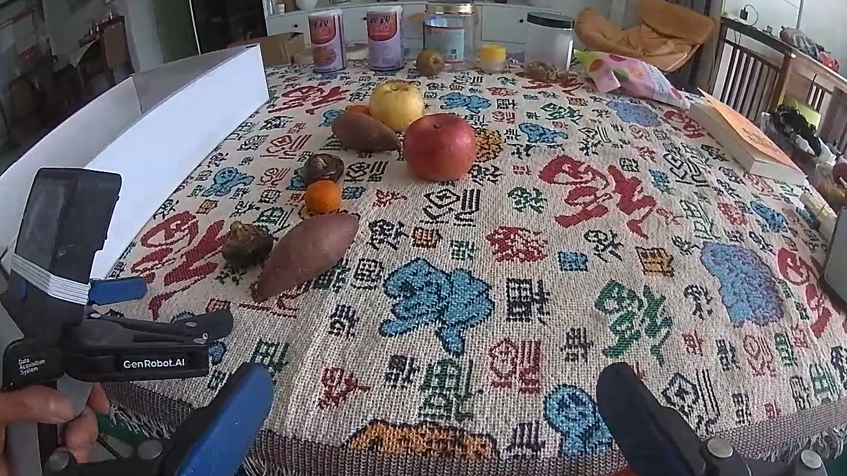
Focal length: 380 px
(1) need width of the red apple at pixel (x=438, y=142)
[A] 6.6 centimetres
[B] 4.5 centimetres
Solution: A
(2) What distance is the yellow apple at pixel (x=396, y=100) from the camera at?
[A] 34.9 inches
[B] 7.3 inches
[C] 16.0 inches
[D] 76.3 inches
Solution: C
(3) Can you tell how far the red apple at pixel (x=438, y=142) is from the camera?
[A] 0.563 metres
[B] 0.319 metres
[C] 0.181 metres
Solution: B
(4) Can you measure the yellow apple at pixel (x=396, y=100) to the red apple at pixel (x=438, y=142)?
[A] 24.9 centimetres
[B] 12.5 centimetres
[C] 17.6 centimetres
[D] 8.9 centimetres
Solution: B
